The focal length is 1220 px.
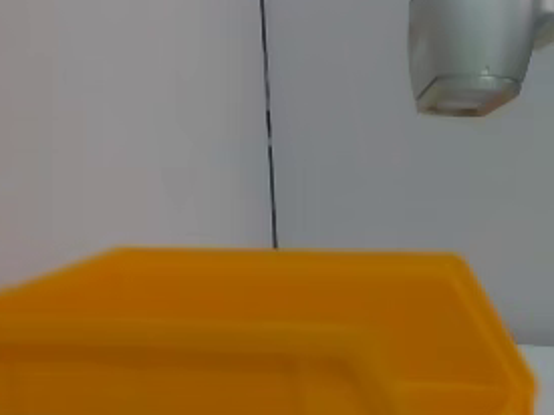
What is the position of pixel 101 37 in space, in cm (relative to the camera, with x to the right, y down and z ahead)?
(-10.6, -10.3, 75.3)

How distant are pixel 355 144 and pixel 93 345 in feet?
1.482

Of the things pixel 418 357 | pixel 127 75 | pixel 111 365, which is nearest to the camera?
pixel 111 365

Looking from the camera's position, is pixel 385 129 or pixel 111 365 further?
pixel 385 129

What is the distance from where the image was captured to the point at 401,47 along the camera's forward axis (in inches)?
34.53

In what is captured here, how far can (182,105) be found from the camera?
0.830m

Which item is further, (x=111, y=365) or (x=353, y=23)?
(x=353, y=23)

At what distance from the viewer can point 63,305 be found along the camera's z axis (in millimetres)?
577

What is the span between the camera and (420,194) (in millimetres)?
887

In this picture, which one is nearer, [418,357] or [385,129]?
[418,357]

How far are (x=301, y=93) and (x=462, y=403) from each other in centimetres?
40.5

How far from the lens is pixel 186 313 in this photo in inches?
24.01

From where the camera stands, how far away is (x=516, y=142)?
85.0 cm

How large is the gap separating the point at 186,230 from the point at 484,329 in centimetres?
32.6

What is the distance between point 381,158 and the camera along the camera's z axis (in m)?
0.896

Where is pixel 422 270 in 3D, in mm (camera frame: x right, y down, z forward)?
(66, 29, 559)

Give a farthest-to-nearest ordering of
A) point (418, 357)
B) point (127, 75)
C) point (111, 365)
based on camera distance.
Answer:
point (127, 75)
point (418, 357)
point (111, 365)

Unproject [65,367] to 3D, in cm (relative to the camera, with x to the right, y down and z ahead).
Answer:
(-8.1, 6.2, 49.1)

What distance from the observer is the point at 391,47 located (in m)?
0.882

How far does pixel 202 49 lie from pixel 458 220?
219 mm

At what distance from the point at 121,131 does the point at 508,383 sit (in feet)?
1.062

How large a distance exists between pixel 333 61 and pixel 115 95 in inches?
7.88

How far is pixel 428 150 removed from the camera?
88.0 cm
